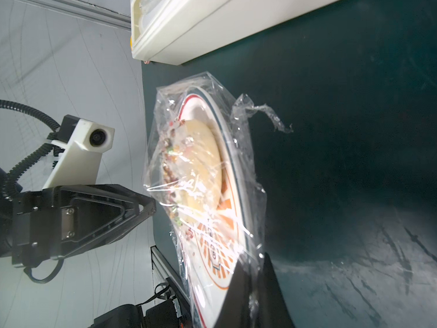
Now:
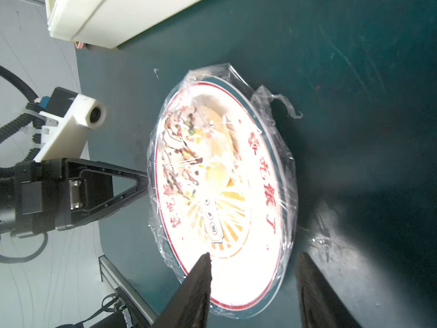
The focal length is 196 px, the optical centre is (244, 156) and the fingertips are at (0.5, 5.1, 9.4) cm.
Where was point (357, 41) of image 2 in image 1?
out of view
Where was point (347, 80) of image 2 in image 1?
out of view
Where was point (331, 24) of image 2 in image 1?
[424, 54]
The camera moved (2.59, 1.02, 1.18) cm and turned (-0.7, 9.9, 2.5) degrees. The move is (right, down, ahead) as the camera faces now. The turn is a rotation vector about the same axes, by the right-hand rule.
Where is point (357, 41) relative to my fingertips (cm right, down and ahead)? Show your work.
Same point in image 1: out of view, so can't triangulate
Depth by eye ≈ 9.4 cm
Right of the camera ≈ 5.4 cm
Down from the camera ≈ -5.1 cm
From the fingertips = (right, down, depth) − fingertips = (5.4, -5.1, 9.4) − (0.5, 5.1, 9.4) = (4.9, -10.2, 0.0) cm
Would the fingertips close on that exact spot? no
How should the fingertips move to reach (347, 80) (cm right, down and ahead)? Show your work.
Same point in image 1: out of view, so can't triangulate
Depth by eye ≈ 9.8 cm
Right of the camera ≈ 5.1 cm
Down from the camera ≈ -3.5 cm
From the fingertips = (right, down, depth) − fingertips = (5.1, -3.5, 9.8) − (0.5, 5.1, 9.4) = (4.6, -8.6, 0.4) cm
Would the fingertips close on that exact spot? no
